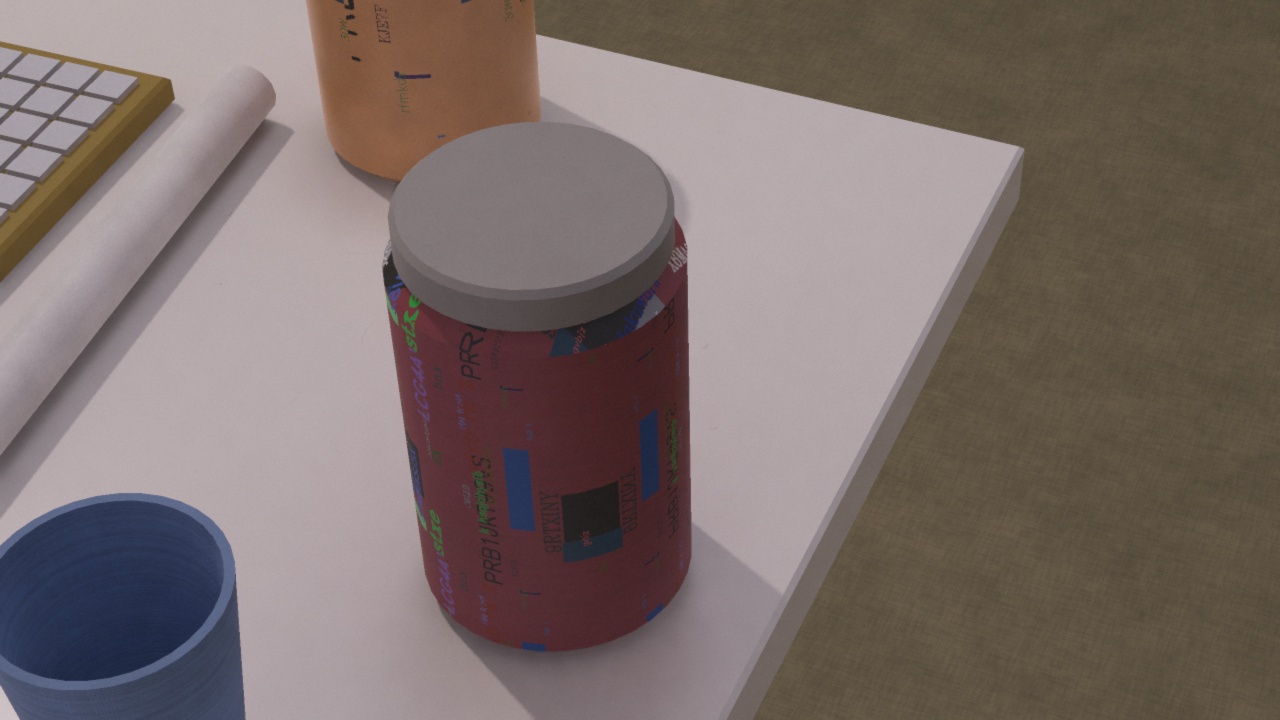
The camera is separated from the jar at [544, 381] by 0.580m.
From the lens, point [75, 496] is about 0.721m away.
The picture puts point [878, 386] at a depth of 0.752m.
